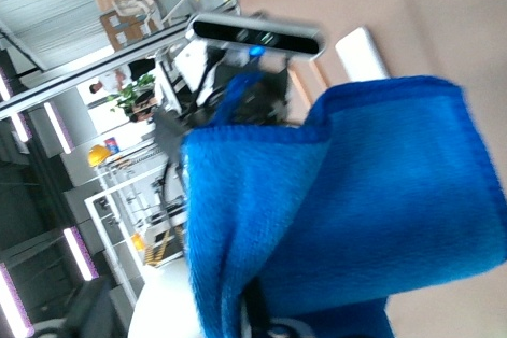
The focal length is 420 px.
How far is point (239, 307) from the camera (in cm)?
14.3
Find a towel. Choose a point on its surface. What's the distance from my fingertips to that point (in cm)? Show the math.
Where the fingertips would meet: pixel (172, 296), depth ≈ 16.4 cm
Towel: pixel (358, 197), depth ≈ 15.2 cm
Ahead = object depth − fingertip depth = 15.2 − 16.4 = -1.2 cm
Right of the fingertips ≈ 6.9 cm
Down from the fingertips ≈ -4.0 cm
Total distance = √(ahead² + right² + down²) = √((-1.2)² + 6.9² + (-4.0)²) = 8.1 cm
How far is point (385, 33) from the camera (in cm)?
72.5
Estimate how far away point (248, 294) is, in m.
0.141
